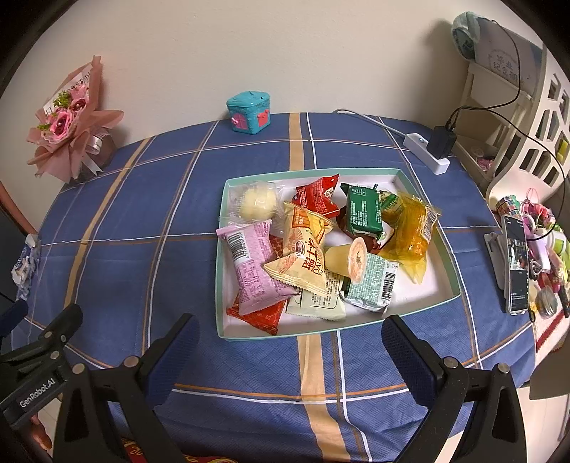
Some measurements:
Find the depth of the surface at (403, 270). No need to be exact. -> 0.26 meters from the camera.
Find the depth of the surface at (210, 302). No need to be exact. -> 0.25 meters from the camera.
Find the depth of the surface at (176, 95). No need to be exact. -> 0.42 meters from the camera.
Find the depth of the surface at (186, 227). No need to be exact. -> 0.31 meters from the camera.
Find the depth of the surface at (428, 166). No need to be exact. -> 0.38 meters from the camera.
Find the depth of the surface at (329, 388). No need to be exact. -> 0.19 meters from the camera.
